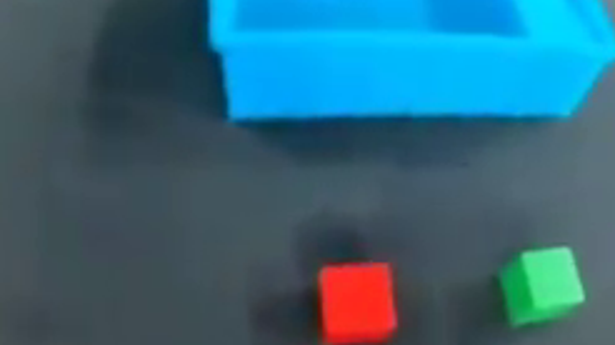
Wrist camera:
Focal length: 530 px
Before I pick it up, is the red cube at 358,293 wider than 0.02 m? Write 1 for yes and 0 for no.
1
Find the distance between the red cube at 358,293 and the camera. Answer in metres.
0.231 m
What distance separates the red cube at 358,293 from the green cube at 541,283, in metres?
0.090 m
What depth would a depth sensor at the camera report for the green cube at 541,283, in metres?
0.245 m
